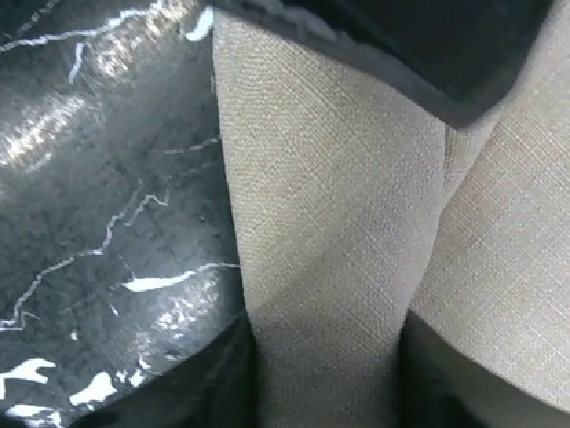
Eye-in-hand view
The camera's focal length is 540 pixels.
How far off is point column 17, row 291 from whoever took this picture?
6.1 in.
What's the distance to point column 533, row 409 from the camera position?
2.9 in.
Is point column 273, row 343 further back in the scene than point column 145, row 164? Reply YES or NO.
NO.
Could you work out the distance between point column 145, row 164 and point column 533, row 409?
4.3 in.
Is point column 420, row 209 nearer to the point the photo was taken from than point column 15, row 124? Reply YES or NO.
YES.
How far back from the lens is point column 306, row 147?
4.5 in.
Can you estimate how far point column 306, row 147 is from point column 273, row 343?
1.7 in.
